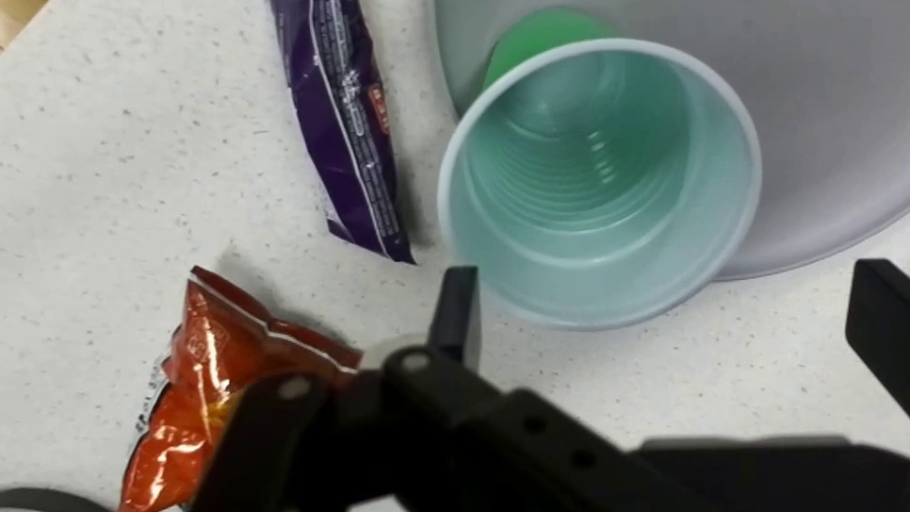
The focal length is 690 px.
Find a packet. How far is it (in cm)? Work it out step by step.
Position in the image: (326, 44)
Opposite edges: (295, 109), (383, 87)
Size in the image = sqrt((383 - 295)^2 + (109 - 87)^2) = 91 px
Physical size ≈ 3.6 cm
Depth = focal length * physical size / size in the image = 690 * 3.6 / 91 = 27.3 cm
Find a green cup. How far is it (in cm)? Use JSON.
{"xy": [598, 184], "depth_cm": 26.9}
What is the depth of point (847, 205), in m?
0.339
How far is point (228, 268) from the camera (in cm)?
33.7
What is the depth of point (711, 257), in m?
0.212
